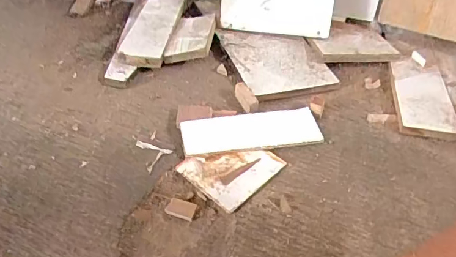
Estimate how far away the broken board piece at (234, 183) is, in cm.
63.9
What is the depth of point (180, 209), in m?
0.582
